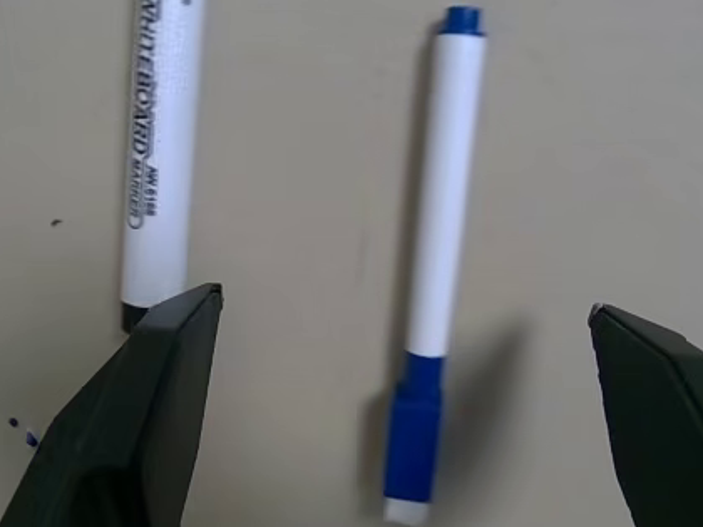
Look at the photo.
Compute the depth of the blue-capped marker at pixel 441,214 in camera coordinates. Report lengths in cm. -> 13.6 cm
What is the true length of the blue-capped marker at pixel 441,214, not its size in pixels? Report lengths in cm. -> 11.4 cm
